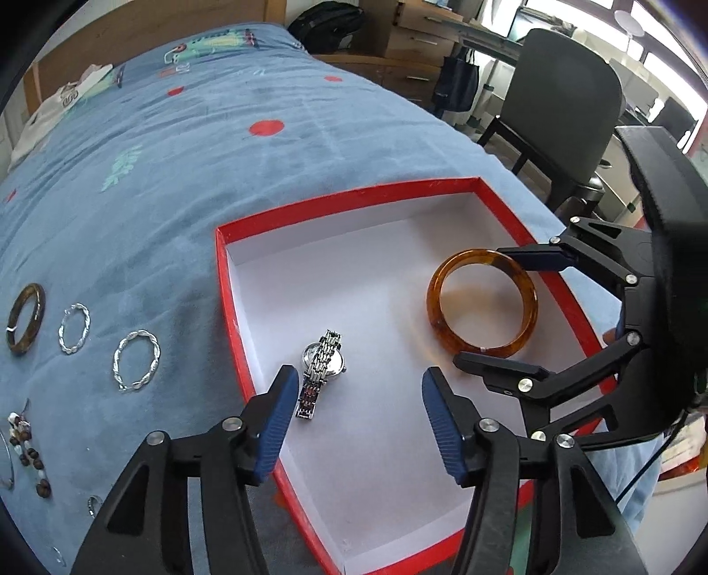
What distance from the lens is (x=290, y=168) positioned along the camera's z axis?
225 millimetres

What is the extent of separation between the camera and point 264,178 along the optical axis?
215mm

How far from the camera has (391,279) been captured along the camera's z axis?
18.2 centimetres

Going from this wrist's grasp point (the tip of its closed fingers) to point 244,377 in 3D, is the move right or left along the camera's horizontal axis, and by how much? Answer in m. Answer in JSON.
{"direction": "left", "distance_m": 0.050}

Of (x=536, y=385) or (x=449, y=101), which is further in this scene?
(x=449, y=101)

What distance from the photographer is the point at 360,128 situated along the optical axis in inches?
11.26

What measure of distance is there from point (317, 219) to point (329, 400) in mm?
114

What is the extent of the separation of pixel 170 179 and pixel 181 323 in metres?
0.171

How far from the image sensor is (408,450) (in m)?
0.129

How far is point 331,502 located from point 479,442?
8.7cm

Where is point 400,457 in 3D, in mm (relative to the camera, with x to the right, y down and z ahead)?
(22, 83, 127)

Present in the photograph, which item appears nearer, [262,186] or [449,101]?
[262,186]

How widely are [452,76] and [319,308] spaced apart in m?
1.543

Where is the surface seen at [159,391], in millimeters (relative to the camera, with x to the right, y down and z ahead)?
(-112, 51, 116)

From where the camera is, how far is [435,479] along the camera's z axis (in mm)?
122

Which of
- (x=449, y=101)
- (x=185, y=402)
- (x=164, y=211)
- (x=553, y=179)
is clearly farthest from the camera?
(x=449, y=101)

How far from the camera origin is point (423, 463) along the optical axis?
126 mm

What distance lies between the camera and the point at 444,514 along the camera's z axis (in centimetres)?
11.1

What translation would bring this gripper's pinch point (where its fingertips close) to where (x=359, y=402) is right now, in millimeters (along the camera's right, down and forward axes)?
(1, 20, 9)

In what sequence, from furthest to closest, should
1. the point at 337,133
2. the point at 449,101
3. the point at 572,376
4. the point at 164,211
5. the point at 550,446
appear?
the point at 449,101 → the point at 337,133 → the point at 164,211 → the point at 572,376 → the point at 550,446

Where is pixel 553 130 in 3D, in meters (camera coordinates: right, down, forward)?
(0.606, -0.535, 0.560)

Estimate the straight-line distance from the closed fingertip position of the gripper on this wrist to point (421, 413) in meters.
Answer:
0.045

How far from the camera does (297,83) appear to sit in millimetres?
385

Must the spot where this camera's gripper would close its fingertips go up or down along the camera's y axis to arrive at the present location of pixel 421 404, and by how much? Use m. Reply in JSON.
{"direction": "down", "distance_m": 0.023}

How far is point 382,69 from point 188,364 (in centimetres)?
160.6

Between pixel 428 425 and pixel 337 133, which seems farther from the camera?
pixel 337 133

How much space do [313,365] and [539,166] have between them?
93.2cm
